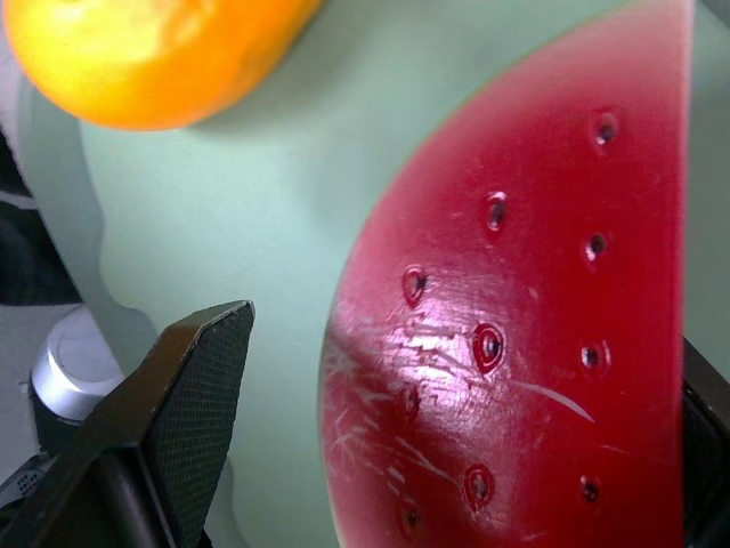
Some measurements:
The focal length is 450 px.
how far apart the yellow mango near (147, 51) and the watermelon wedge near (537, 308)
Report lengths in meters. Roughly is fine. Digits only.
0.10
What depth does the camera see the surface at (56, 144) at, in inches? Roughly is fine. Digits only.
7
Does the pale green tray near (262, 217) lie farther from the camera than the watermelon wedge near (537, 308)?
yes
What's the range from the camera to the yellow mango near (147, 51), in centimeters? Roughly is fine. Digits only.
10
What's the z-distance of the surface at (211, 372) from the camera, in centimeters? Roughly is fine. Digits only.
8
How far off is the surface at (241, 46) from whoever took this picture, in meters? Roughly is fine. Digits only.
0.11
